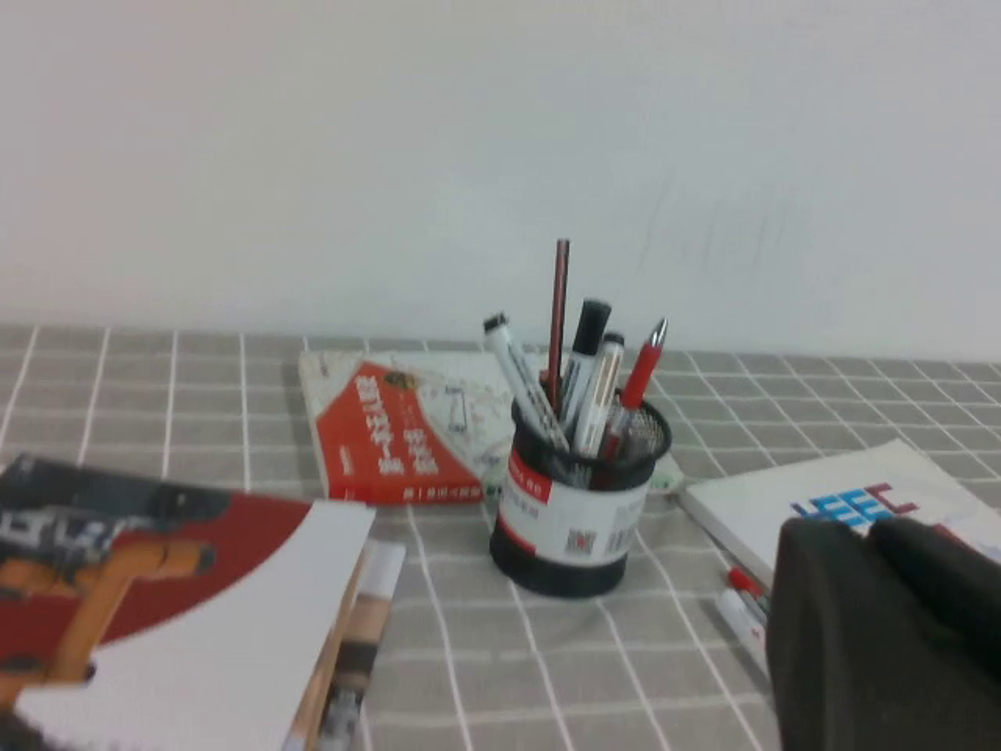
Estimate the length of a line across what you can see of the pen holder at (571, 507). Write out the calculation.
Actual size: about 7.5 cm
Edge pixels: (504, 483), (641, 506)
Size in the image = sqrt((641 - 504)^2 + (506 - 483)^2) = 139 px
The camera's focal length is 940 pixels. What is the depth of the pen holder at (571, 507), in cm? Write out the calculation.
Distance = focal length * actual size / size in the image = 940 * 7.5 / 139 = 50.7 cm
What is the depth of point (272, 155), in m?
0.67
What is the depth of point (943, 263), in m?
0.85
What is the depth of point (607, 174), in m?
0.74
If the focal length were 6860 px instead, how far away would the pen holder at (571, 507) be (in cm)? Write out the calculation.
Distance = focal length * actual size / size in the image = 6860 * 7.5 / 139 = 370.1 cm
